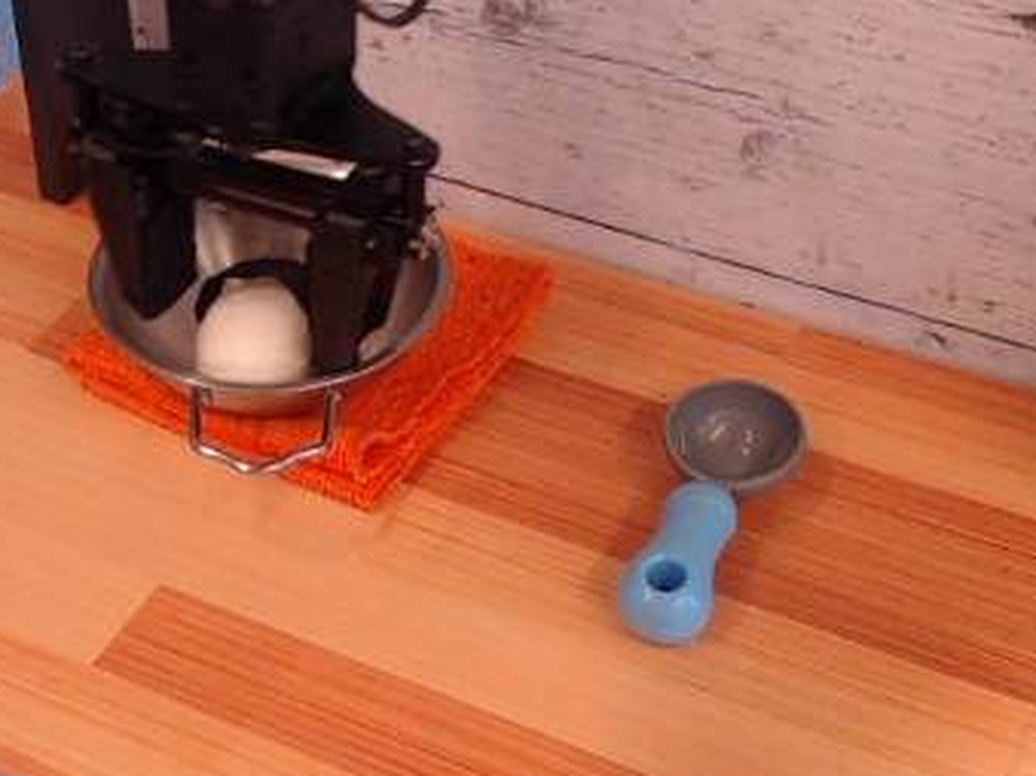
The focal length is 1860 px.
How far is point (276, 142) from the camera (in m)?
0.44
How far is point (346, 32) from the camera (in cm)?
46.0
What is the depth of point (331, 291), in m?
0.46
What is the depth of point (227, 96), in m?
0.44
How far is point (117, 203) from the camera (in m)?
0.47
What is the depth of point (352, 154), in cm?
43.7
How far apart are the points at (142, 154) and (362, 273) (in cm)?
6.6
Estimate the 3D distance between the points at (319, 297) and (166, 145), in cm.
5.6
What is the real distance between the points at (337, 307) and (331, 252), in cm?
1.6
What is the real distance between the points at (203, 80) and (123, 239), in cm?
5.7
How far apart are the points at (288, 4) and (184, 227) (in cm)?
9.1
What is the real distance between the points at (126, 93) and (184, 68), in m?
0.02
